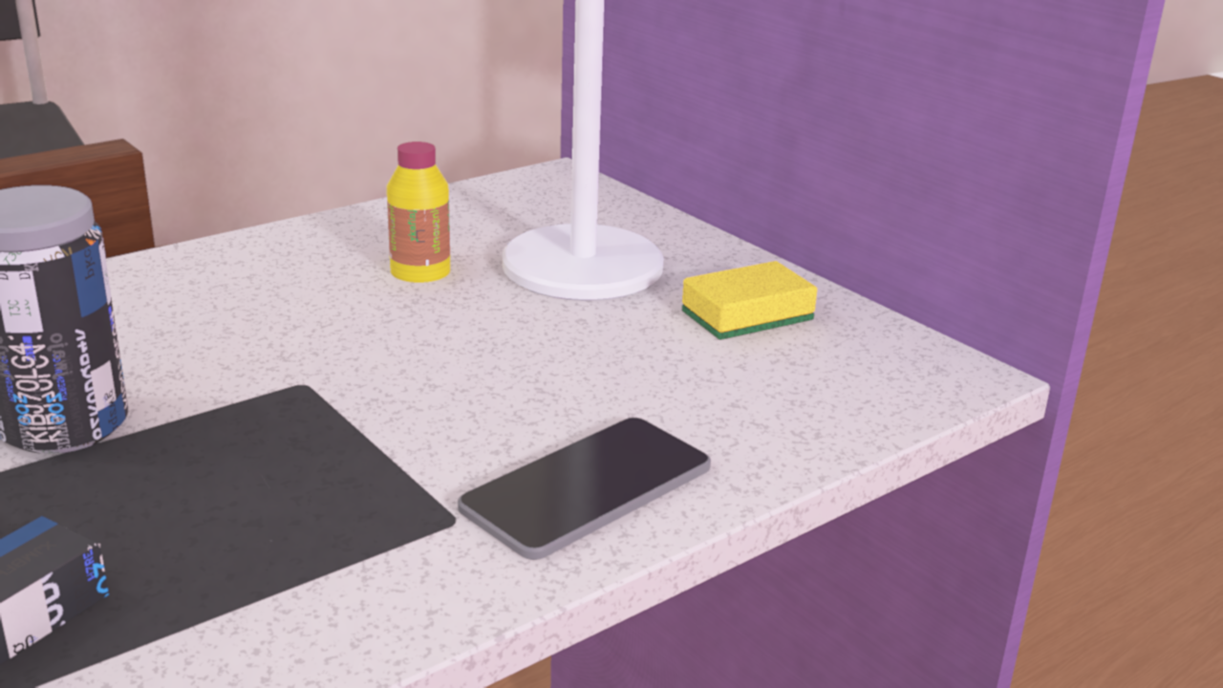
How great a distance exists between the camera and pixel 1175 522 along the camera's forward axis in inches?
87.02

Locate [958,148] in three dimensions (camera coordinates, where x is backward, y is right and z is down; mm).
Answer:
(-954, 253, -143)

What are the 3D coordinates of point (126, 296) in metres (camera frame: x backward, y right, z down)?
(-1.020, -0.378, -0.037)

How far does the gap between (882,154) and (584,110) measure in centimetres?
23.5

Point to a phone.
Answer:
(582,486)

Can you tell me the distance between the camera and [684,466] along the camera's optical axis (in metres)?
0.814

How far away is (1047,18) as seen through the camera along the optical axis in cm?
87.0

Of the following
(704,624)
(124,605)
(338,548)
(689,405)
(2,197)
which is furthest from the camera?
(704,624)

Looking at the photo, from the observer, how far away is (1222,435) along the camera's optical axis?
247.6 cm

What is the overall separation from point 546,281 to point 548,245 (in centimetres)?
7.2

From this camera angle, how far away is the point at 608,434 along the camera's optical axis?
846 mm

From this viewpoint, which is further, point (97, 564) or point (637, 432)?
point (637, 432)

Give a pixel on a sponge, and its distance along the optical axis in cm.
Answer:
(748, 299), 98.8 cm

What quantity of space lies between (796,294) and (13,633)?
0.594m

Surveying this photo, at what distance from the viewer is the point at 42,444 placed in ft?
2.643

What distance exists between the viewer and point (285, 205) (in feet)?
10.531

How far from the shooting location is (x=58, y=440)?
0.806 metres

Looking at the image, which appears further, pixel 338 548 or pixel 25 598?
pixel 338 548

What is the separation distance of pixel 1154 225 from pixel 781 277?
275.7 cm
